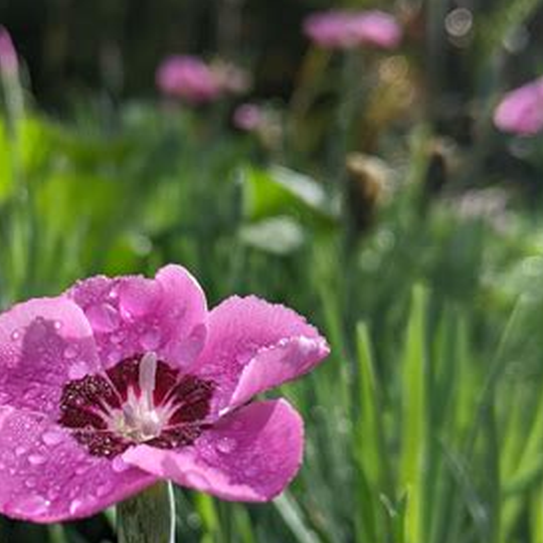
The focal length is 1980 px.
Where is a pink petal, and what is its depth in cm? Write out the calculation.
Position in the image: (233, 454)
Endpoints: (130, 464), (301, 440)
Apparent size = sqrt((301 - 130)^2 + (464 - 440)^2) = 173 px
Real size ≈ 1.7 cm
Distance = focal length * real size / apparent size = 1980 * 1.7 / 173 = 19.5 cm
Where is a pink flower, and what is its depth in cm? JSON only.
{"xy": [134, 392], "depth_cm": 21.7}
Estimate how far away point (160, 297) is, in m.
0.217
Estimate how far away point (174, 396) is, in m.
0.218
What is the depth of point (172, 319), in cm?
21.8
